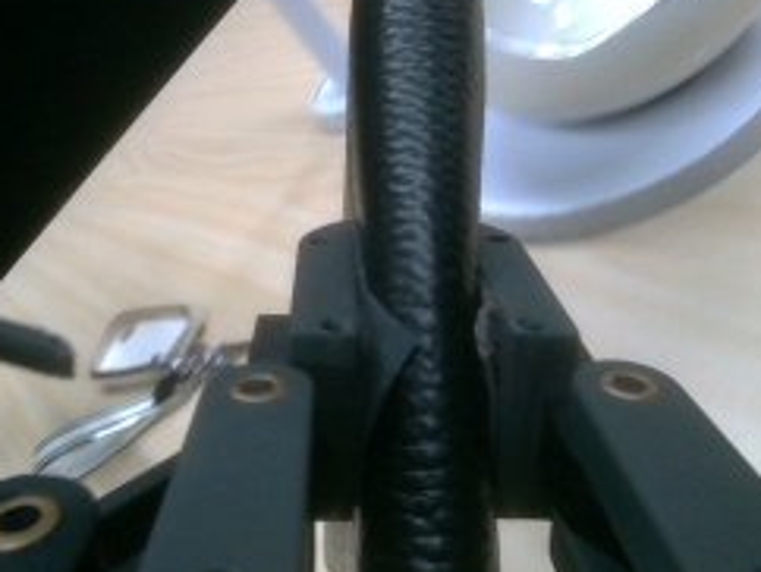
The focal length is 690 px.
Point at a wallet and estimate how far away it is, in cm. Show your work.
Pixel: (416, 168)
Edges: (364, 249), (477, 246)
Span in the image = √((477 - 364)² + (249 - 246)²) = 113 px
True span ≈ 1.5 cm
Depth = focal length × true span / span in the image = 690 × 1.5 / 113 = 9.2 cm
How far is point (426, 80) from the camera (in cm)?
9.9
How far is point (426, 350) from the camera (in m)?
0.083
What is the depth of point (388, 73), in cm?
10.2
